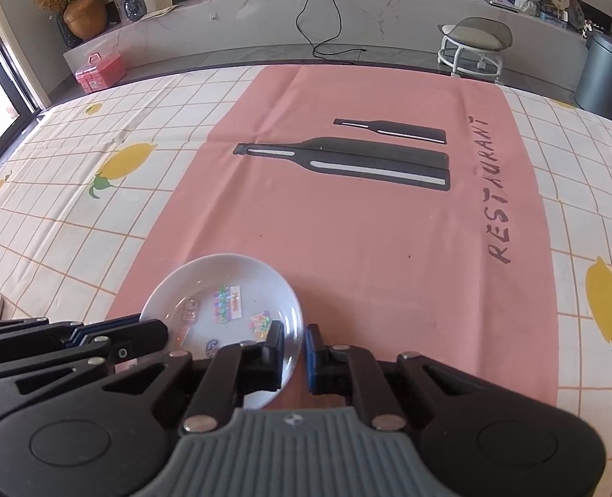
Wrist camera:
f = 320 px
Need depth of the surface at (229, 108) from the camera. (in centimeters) 30.6 centimeters.
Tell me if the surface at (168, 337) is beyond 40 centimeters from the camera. No.
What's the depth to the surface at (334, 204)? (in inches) 8.5 inches.
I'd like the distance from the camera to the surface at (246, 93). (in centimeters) 31.9 centimeters.
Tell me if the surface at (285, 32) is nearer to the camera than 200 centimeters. Yes.
